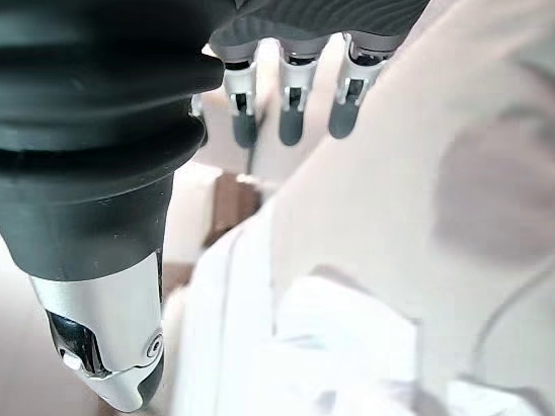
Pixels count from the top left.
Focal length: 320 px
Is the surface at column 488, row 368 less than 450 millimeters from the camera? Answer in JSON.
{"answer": true}

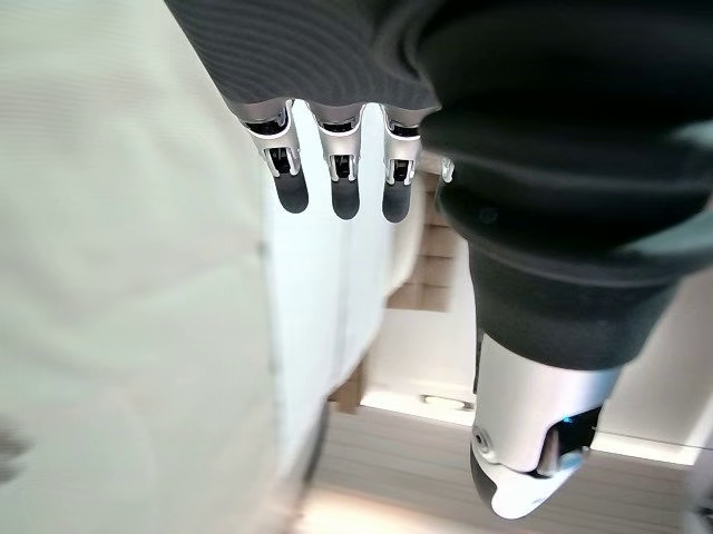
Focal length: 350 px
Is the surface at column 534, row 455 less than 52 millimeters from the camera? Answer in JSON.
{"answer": false}

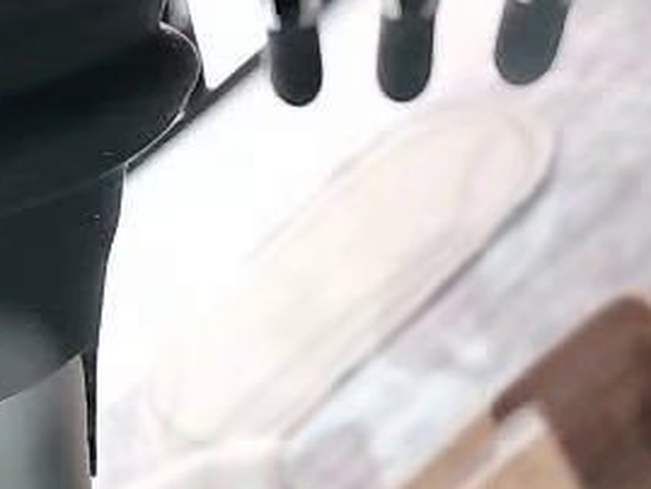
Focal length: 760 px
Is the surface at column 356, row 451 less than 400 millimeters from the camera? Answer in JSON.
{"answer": false}

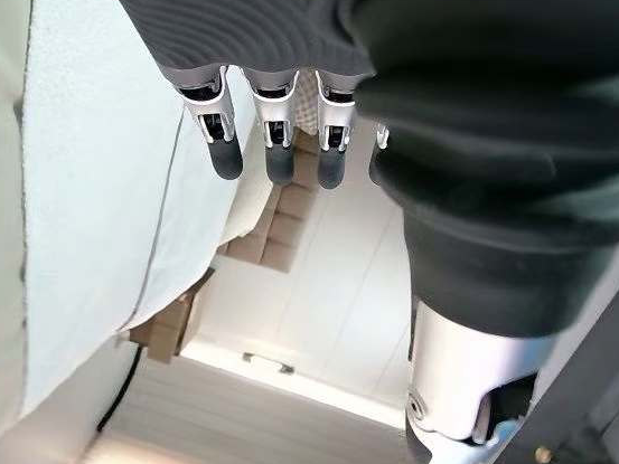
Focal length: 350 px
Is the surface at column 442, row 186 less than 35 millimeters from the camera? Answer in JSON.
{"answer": false}

